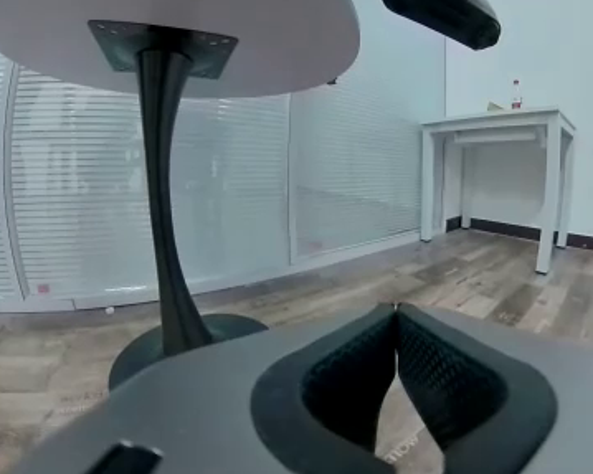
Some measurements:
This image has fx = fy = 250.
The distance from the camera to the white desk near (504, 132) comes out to 79 centimeters.
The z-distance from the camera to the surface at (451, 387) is 7 centimeters.
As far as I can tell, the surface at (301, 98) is 95 centimeters from the camera.
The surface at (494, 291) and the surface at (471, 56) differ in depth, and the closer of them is the surface at (494, 291).
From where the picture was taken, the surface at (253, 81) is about 61 centimeters away.
